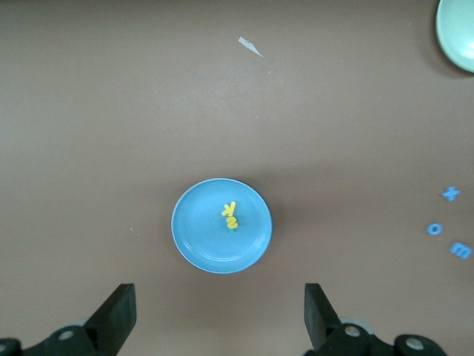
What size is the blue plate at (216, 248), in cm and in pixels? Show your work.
Physical span ≈ 19.6 cm
Opposite edges: (172, 225), (271, 225)
Span in pixels = 271 - 172 = 99 px
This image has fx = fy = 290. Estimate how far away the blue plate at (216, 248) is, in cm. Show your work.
Distance = focal length × physical span / span in pixels = 290 × 19.6 / 99 = 57.4 cm
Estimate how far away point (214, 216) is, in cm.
58.3
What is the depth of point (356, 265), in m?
0.605
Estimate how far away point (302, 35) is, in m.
0.525
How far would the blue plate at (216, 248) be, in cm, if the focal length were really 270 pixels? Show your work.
Distance = focal length × physical span / span in pixels = 270 × 19.6 / 99 = 53.5 cm
